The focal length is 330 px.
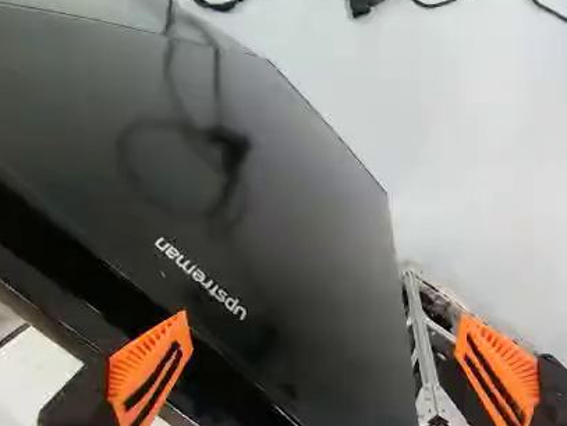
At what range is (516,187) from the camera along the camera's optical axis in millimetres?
822

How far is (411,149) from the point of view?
85.6 cm

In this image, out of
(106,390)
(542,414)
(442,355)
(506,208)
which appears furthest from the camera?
(506,208)

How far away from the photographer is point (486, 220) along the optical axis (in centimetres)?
86.5

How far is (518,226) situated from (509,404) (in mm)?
926

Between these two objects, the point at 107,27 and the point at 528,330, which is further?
the point at 528,330

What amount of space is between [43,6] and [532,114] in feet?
3.023

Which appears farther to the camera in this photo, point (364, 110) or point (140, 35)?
point (364, 110)

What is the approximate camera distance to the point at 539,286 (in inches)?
34.84

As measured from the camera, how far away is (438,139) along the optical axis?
834 mm

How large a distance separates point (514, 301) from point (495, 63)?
0.670 m

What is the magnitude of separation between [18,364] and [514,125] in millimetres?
2083

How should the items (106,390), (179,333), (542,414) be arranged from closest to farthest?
(542,414) → (106,390) → (179,333)

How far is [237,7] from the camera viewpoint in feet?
2.803

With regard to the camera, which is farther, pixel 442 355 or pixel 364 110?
pixel 364 110

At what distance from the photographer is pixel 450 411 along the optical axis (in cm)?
45.4

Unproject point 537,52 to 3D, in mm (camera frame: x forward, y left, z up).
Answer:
(727, -574, 366)

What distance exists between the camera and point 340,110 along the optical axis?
0.867 m

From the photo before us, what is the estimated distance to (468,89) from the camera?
0.785 metres

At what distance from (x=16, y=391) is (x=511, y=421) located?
7.095 feet

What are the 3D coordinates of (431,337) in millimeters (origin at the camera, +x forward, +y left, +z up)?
(645, -308, -260)

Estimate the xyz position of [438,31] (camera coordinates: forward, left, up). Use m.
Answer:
(0.765, -0.352, 0.412)

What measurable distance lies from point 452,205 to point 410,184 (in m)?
0.131
